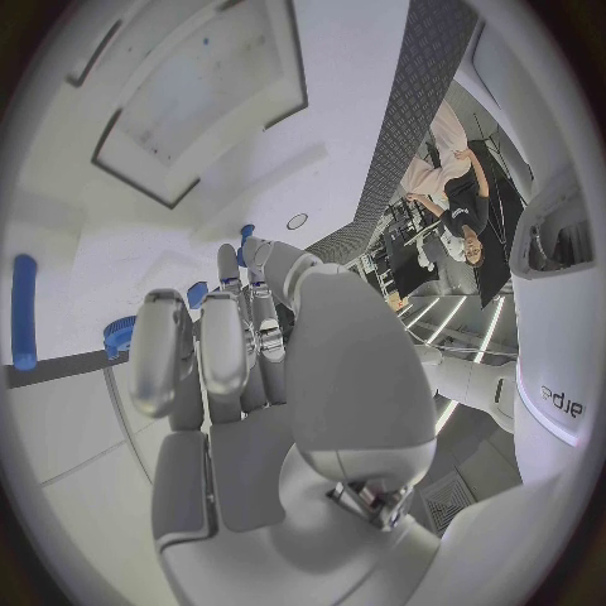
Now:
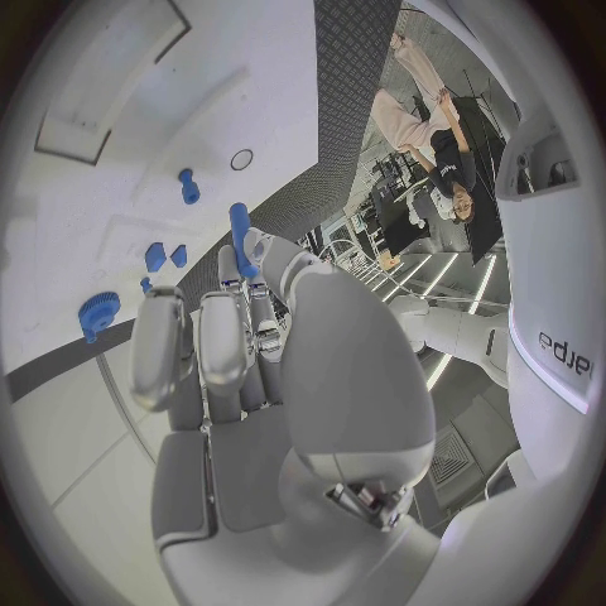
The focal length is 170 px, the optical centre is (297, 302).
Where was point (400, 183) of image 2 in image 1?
[411, 227]
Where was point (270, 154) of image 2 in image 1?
[319, 216]
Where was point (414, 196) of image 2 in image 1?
[424, 239]
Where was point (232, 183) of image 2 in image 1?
[281, 238]
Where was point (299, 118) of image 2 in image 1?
[350, 187]
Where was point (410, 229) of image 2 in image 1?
[420, 271]
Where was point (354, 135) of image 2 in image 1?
[387, 195]
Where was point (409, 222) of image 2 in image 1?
[419, 265]
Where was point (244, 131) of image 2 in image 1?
[305, 196]
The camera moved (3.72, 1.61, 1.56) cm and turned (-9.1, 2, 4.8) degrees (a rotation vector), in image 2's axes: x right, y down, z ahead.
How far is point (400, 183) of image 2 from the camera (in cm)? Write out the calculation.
Match in image 1: (411, 227)
Lens distortion: too large to triangulate
Depth ≈ 177.1 cm
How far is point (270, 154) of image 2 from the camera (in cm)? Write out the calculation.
Match in image 1: (319, 216)
Lens distortion: too large to triangulate
Depth ≈ 14.7 cm
